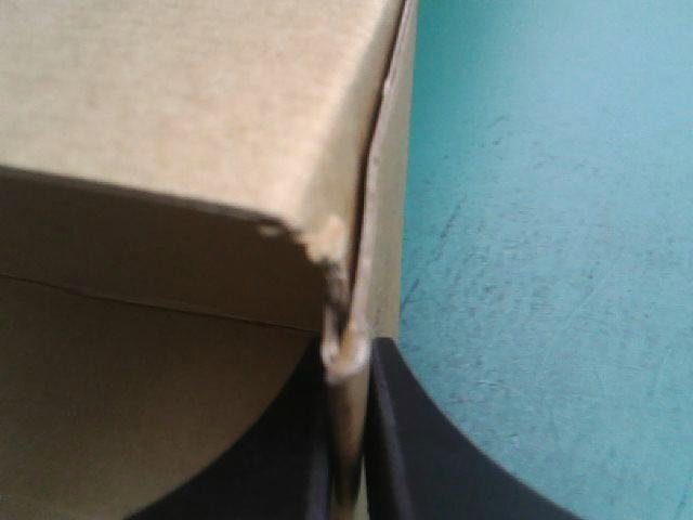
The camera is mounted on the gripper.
(1) Can you tell how far the surface at 667,314 is from the camera?
A) 26.3 cm
B) 44.0 cm
Solution: A)
(2) Can you tell how far the surface at 496,78 is from the camera?
A) 37.2 cm
B) 23.4 cm
Solution: A)
(3) Can you tell how far the surface at 676,76 is from the camera?
A) 35.0 cm
B) 17.6 cm
C) 137.4 cm
D) 69.3 cm
Solution: A)
(4) Can you tell how far the surface at 539,351 is from the camera?
A) 38.3 cm
B) 26.2 cm
C) 56.0 cm
Solution: B)
(5) Can you tell how far the surface at 324,394 is from the camera?
A) 9.1 cm
B) 5.5 cm
C) 3.3 cm
Solution: A)
